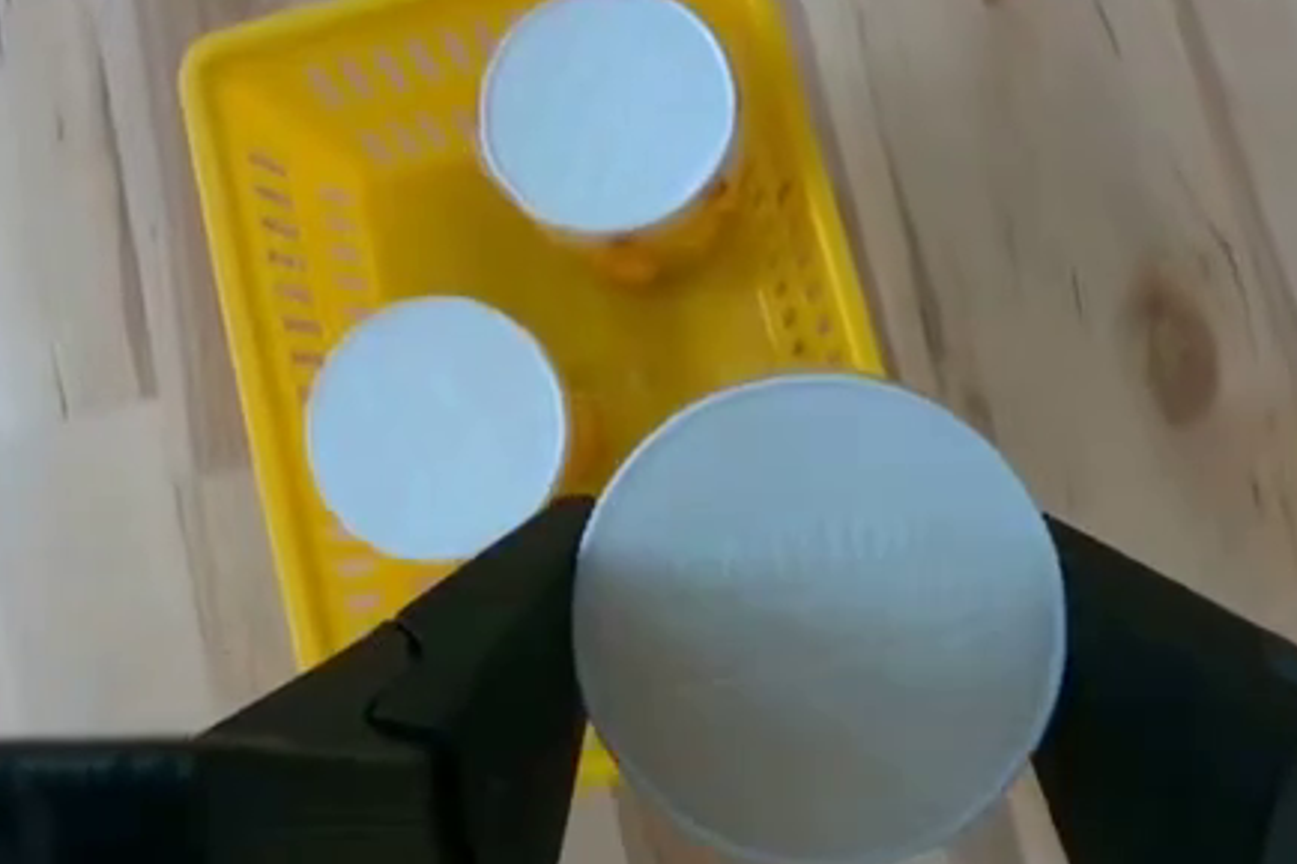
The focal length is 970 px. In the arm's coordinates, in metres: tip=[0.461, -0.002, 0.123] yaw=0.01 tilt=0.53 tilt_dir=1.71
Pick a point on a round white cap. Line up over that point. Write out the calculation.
Round white cap: pixel (823, 602)
Spot straight below the gripper: (809, 557)
Error right in the picture: about 0.001 m
Error up in the picture: about -0.004 m
Picture right, in the arm's axes = (cos(yaw), sin(yaw)) = (cos(0.01), sin(0.01)) = (1.000, 0.010)
Picture up, in the arm's axes = (-sin(yaw), cos(yaw)) = (-0.010, 1.000)
Move = error right * picture right + error up * picture up = 0.001 * (1.000, 0.010) + (-0.004) * (-0.010, 1.000) = (0.001, -0.004) m
Target = tip + move = (0.461, -0.002) + (0.001, -0.004) = (0.462, -0.006) m
Length of the move = sqrt(0.001^2 + (-0.004)^2) = 0.004 m
Lined up before moving (within 0.02 m)? 0.004 < 0.02, so yes
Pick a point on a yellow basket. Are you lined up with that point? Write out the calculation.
Yellow basket: pixel (360, 216)
Spot straight below the gripper: (809, 557)
Error right in the picture: about -0.104 m
Error up in the picture: about 0.081 m
Picture right, in the arm's axes = (cos(yaw), sin(yaw)) = (cos(0.01), sin(0.01)) = (1.000, 0.010)
Picture up, in the arm's axes = (-sin(yaw), cos(yaw)) = (-0.010, 1.000)
Move = error right * picture right + error up * picture up = -0.104 * (1.000, 0.010) + 0.081 * (-0.010, 1.000) = (-0.105, 0.080) m
Target = tip + move = (0.461, -0.002) + (-0.105, 0.080) = (0.356, 0.078) m
Length of the move = sqrt((-0.105)^2 + 0.080^2) = 0.132 m
Lined up (within 0.02 m)? 0.132 >= 0.02, so no
